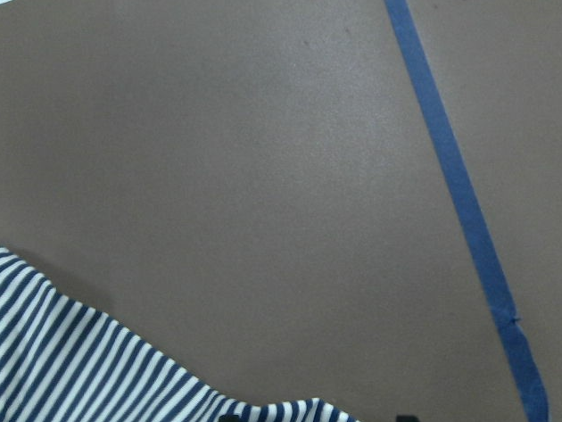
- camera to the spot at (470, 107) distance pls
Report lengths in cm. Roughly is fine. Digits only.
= 19
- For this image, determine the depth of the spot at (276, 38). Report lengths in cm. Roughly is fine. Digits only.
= 21
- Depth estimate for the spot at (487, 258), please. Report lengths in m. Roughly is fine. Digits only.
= 0.17
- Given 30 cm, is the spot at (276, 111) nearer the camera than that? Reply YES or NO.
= YES
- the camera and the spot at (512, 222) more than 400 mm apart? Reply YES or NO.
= NO
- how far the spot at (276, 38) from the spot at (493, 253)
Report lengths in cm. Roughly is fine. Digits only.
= 15
